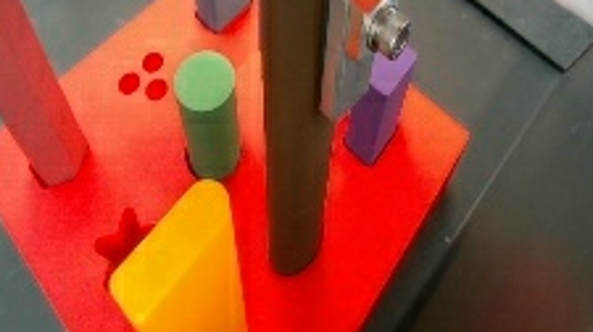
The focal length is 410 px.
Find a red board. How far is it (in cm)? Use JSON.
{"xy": [304, 328], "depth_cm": 21.3}
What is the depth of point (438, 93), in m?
0.349
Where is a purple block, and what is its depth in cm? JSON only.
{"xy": [372, 119], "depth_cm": 23.2}
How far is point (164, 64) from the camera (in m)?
0.291
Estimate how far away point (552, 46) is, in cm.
36.2
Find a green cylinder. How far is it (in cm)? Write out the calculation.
Pixel: (204, 83)
Endpoints: (182, 117), (235, 112)
Span in the image = √((235 − 182)² + (117 − 112)²) = 53 px
True span ≈ 2.8 cm
Depth = focal length × true span ÷ span in the image = 410 × 2.8 ÷ 53 = 21.7 cm
